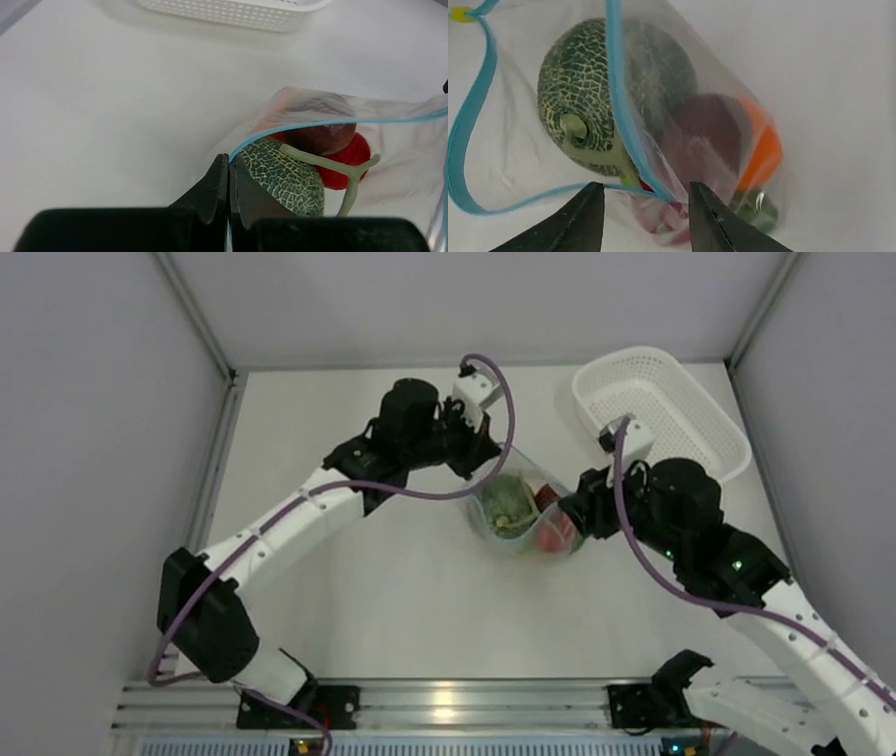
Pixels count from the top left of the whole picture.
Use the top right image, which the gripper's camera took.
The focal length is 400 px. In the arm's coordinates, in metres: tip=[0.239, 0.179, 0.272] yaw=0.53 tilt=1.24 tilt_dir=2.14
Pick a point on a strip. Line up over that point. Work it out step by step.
Strip: pixel (459, 152)
Where the gripper would land: (682, 248)
Offset right in the picture ≈ -0.255 m
Offset up in the picture ≈ 0.109 m
Picture right, in the arm's axes = (cos(yaw), sin(yaw)) = (cos(0.53), sin(0.53)) = (0.863, 0.506)
Picture up, in the arm's axes = (-sin(yaw), cos(yaw)) = (-0.506, 0.863)
Move = offset right * picture right + offset up * picture up = -0.255 * (0.863, 0.506) + 0.109 * (-0.506, 0.863) = (-0.275, -0.035) m
New position = tip + move = (0.239, 0.179) + (-0.275, -0.035) = (-0.036, 0.144) m
Distance to move = sqrt((-0.275)^2 + (-0.035)^2) = 0.277 m
Lined up before the move (within 0.02 m)? 0.277 >= 0.02, so no
